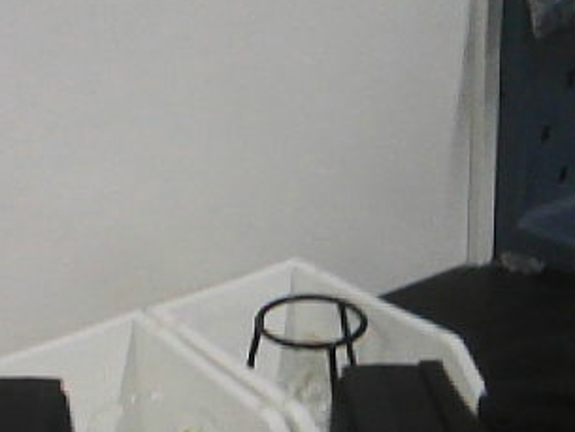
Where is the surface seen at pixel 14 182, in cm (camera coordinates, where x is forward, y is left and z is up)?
(71.9, 21.3, 2.6)

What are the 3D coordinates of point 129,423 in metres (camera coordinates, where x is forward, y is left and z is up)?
(0.727, 0.122, -0.162)

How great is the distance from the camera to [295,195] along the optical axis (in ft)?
2.97

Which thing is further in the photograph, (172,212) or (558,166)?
(558,166)

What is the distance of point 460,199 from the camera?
3.461ft

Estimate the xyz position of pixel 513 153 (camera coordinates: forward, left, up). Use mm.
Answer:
(1040, -244, 68)

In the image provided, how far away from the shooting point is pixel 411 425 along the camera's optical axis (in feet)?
0.34

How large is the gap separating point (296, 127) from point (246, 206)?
8.9 cm

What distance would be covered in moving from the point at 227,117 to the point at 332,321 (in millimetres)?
212

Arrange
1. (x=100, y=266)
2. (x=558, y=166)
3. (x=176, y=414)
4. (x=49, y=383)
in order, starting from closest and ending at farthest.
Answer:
(x=49, y=383) → (x=176, y=414) → (x=100, y=266) → (x=558, y=166)

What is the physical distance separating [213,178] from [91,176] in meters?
0.12

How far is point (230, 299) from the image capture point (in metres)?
0.79

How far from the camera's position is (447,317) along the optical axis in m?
0.97

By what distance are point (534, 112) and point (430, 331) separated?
416 millimetres

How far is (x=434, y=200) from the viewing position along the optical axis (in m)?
1.03

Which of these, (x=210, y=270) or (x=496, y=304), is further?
(x=496, y=304)

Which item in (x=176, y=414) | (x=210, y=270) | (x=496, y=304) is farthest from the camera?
(x=496, y=304)

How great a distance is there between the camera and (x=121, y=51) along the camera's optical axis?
74.6 centimetres

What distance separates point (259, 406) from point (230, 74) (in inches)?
12.71

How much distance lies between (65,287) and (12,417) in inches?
27.22

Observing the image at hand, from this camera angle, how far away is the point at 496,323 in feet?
3.14

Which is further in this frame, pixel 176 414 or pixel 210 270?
pixel 210 270

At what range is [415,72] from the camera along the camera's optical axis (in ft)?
3.14
